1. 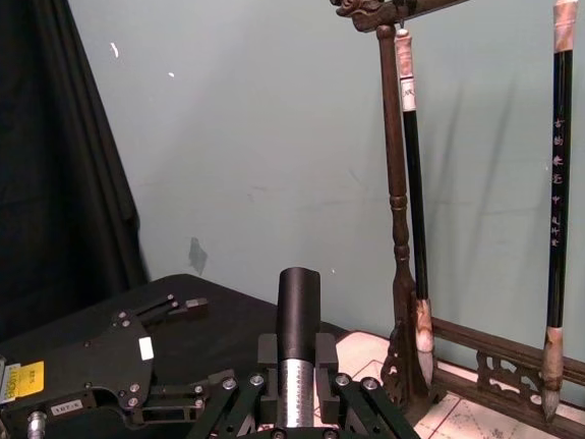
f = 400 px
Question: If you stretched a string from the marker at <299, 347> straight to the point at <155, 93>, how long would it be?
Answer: 63.1 centimetres

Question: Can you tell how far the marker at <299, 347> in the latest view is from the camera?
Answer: 15.9 centimetres

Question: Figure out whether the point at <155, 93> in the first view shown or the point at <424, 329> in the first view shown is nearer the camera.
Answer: The point at <424, 329> in the first view shown

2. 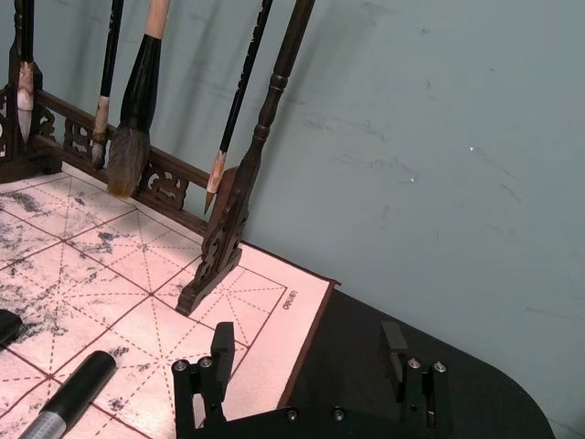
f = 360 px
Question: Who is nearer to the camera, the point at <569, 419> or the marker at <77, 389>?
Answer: The marker at <77, 389>

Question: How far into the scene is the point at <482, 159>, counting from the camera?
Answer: 35.3 centimetres

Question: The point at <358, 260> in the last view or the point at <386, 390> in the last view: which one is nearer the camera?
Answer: The point at <386, 390> in the last view

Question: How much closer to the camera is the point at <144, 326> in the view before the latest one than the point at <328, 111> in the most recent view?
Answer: 6.7 centimetres

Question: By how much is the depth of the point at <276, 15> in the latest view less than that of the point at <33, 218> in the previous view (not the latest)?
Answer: 44.7 centimetres

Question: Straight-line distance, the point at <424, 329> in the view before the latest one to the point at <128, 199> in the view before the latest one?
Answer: 72.6 centimetres

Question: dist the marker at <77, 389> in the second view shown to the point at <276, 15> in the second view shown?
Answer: 35.9 centimetres

